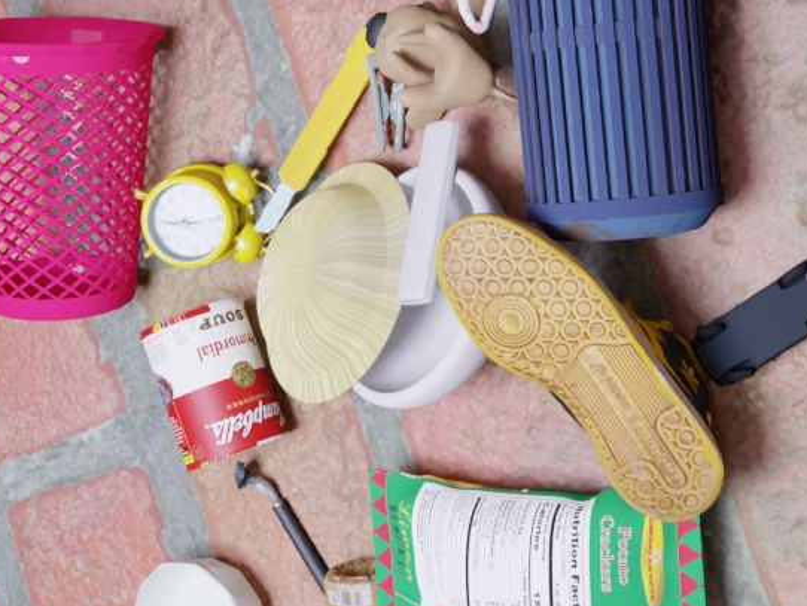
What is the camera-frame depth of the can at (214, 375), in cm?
109.3
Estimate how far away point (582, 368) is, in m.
0.85
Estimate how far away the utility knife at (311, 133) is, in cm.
105.2
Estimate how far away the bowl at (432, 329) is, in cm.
97.6
